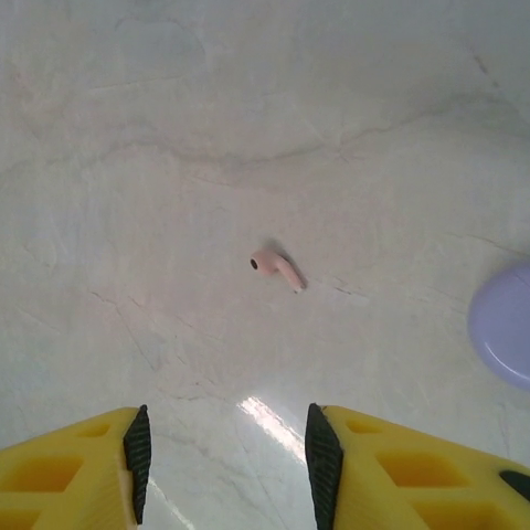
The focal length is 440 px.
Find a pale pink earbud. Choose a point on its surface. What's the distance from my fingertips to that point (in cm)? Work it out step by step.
Where the fingertips would meet: pixel (227, 430), depth ≈ 9.3 cm
Pale pink earbud: pixel (265, 262), depth ≈ 23.3 cm
Forward = object depth − fingertip depth = 23.3 − 9.3 = 14.0 cm
Right of the fingertips ≈ 2.3 cm
Down from the fingertips ≈ -3.7 cm
Straight-line distance = √(forward² + right² + down²) = √(14.0² + 2.3² + (-3.7)²) = 14.7 cm
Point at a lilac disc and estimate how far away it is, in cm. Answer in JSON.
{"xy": [523, 315], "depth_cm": 15.5}
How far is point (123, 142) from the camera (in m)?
0.320
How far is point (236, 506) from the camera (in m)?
0.248
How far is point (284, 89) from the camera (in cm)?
24.2
